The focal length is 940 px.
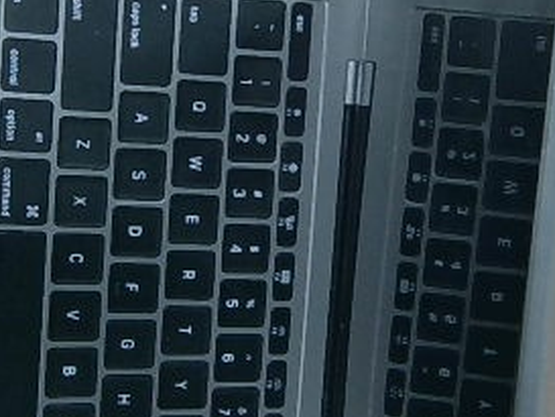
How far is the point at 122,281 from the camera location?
322mm

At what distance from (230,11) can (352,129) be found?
60 millimetres

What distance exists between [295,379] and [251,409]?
1.9 centimetres

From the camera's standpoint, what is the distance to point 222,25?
315mm

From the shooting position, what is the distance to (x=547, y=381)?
14.62 inches

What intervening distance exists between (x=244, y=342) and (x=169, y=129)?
0.260 feet

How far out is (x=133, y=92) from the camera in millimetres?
312

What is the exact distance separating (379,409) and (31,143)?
0.151 meters

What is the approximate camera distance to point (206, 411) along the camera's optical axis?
0.336 m

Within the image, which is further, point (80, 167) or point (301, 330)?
point (301, 330)

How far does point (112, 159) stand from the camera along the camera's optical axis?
0.315 metres

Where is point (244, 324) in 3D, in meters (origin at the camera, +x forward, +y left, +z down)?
(0.333, 0.011, 0.040)

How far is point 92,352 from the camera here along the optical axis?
0.324m

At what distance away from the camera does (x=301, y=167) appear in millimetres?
329

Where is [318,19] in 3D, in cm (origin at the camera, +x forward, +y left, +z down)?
(32.3, -1.4, -6.6)

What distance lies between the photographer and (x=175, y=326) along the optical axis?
328 mm

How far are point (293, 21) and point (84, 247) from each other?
0.341 ft

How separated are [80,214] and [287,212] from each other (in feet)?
0.231

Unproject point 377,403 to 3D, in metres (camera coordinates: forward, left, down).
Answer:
(0.340, -0.035, 0.069)
